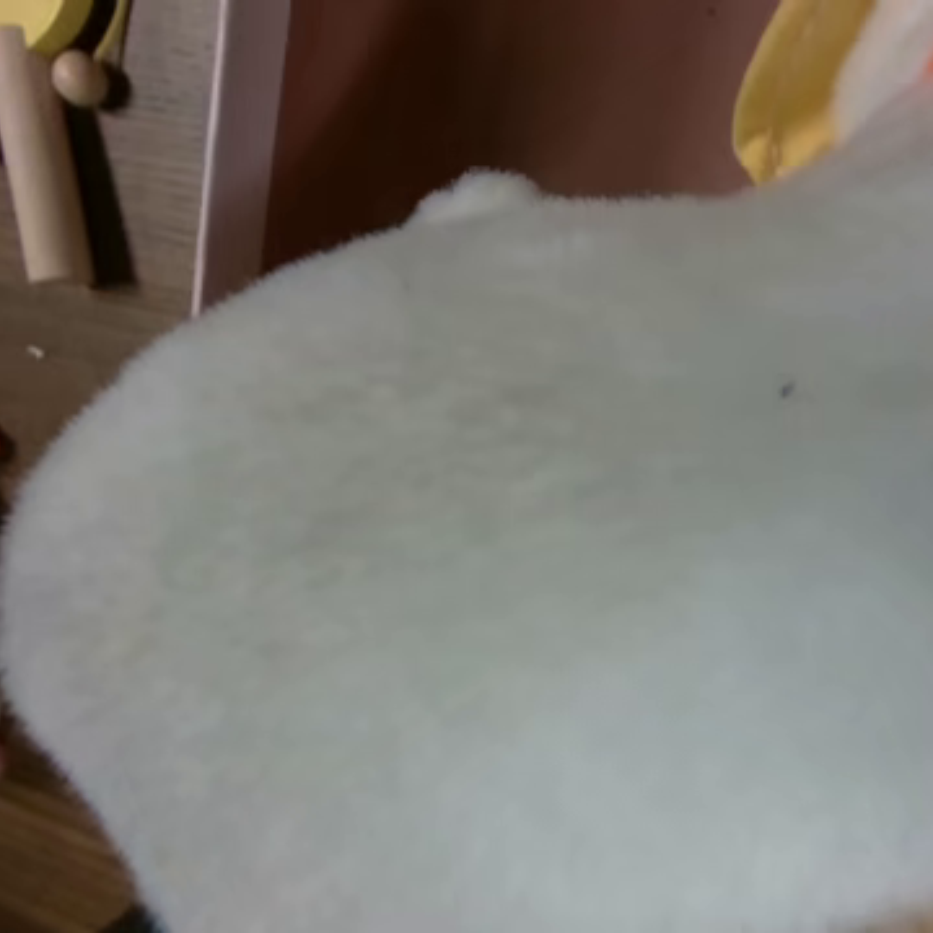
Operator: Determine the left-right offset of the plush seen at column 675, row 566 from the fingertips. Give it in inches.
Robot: Right by 0.3 inches.
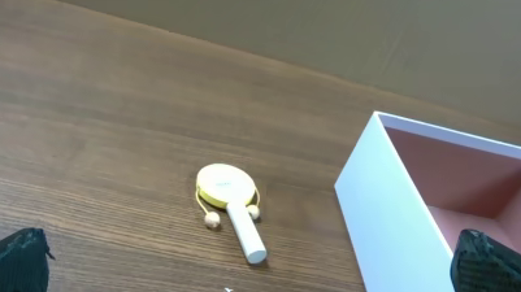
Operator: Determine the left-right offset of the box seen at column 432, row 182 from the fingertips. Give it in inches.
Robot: Right by 6.7 inches.
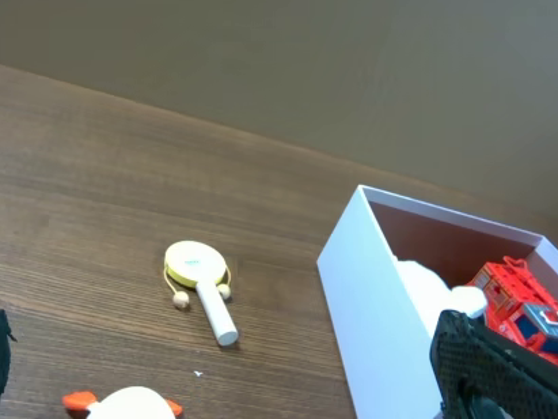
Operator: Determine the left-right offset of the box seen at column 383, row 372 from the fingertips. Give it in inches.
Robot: Right by 3.9 inches.
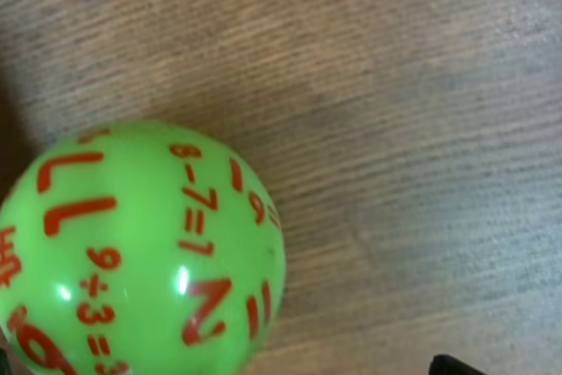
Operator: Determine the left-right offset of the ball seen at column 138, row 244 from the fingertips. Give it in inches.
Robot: Left by 0.6 inches.
